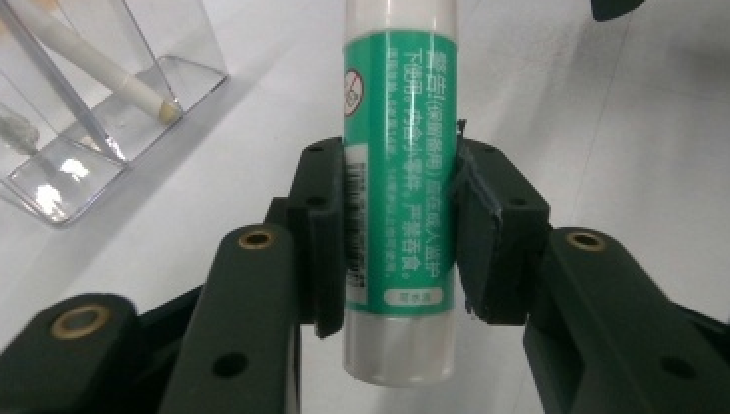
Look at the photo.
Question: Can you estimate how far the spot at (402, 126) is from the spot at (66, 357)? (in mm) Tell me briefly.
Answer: Roughly 66 mm in a straight line.

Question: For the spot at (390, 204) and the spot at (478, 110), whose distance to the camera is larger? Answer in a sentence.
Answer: The spot at (478, 110) is more distant.

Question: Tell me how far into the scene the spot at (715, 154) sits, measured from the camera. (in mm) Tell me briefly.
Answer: Roughly 196 mm.

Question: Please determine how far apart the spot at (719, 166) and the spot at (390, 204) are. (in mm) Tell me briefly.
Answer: roughly 186 mm

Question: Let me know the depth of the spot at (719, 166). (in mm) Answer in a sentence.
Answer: The spot at (719, 166) sits about 192 mm away.

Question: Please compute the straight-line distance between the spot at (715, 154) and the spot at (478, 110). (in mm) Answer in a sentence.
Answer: It's about 109 mm.

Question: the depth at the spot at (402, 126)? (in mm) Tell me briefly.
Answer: 88 mm or so.

